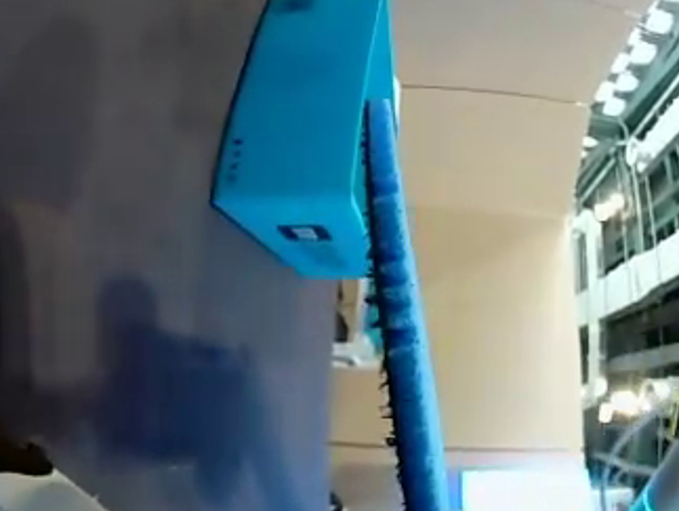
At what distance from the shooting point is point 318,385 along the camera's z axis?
2.878 feet

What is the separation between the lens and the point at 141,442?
300mm

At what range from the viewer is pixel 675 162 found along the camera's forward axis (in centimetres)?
502.1

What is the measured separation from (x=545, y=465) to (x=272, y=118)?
2320 millimetres

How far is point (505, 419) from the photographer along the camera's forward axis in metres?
2.159

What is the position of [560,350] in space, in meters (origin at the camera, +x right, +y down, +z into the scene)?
(1.269, 0.525, 2.301)

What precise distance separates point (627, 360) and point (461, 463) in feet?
16.682

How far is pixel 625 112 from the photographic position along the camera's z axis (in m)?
5.680

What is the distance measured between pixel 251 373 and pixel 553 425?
216.3 cm

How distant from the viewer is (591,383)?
5.990 meters

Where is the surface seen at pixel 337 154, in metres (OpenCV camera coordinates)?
(-0.005, -0.094, 0.409)

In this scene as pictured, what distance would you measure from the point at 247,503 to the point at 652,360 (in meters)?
6.498

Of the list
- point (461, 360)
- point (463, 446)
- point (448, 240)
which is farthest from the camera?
point (448, 240)

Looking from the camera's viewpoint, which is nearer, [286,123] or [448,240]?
[286,123]

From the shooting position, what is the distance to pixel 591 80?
2.006 meters

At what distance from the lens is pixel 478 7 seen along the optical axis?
176.7 centimetres

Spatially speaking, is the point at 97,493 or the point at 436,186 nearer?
the point at 97,493

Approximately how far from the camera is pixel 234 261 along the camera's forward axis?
48.7 cm

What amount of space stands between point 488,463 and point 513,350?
0.668 meters

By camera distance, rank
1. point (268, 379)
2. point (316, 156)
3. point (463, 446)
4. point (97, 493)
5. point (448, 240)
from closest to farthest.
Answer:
point (97, 493) < point (316, 156) < point (268, 379) < point (463, 446) < point (448, 240)

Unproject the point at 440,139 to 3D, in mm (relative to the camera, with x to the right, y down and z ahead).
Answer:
(572, -708, 2573)

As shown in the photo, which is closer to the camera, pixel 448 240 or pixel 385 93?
pixel 385 93

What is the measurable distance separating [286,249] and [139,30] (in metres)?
0.357
